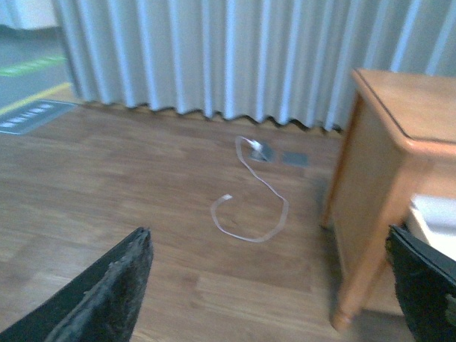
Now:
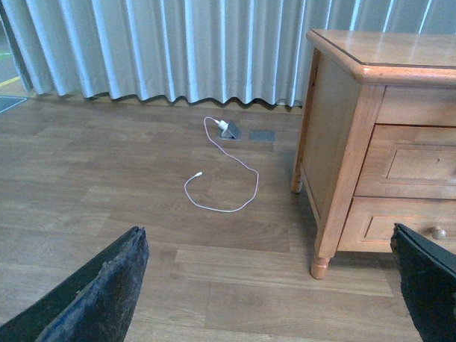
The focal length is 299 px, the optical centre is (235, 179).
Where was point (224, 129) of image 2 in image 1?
[256, 149]
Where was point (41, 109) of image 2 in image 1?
[87, 116]
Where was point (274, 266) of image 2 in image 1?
[294, 306]
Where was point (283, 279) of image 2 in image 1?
[302, 322]
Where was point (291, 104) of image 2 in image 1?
[327, 128]
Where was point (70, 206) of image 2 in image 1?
[103, 220]
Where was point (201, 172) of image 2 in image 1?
[229, 195]
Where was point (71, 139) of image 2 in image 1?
[110, 149]
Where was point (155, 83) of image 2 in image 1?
[193, 98]
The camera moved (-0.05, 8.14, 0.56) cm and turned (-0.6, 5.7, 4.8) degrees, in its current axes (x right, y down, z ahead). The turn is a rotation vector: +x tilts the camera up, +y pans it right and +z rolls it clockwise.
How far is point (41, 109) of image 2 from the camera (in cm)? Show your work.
Match in image 1: (87, 116)
Lens distortion: small
Corrected for the turn = (87, 116) rotated by (0.6, -5.7, -4.8) degrees = (42, 124)
Shift in y = 124 - 109 = 15 px
Pixels from centre = 124 - 179 = -55 px
Depth = (focal length * move down - pixels from centre * move ahead) / shift = (299 * 8.14 - (-55) * 0.56) / 15 = (2433.86 - (-30.8)) / 15 = 2464.66 / 15 = 164.3 cm
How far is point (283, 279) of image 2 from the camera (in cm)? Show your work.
Match in image 1: (302, 322)
Lens distortion: small
Corrected for the turn = (302, 322) rotated by (0.6, -5.7, -4.8) degrees = (282, 311)
Shift in y = 311 - 279 = 32 px
Pixels from centre = 311 - 179 = 132 px
Depth = (focal length * move down - pixels from centre * move ahead) / shift = (299 * 8.14 - 132 * 0.56) / 32 = (2433.86 - 73.92) / 32 = 2359.94 / 32 = 73.7 cm
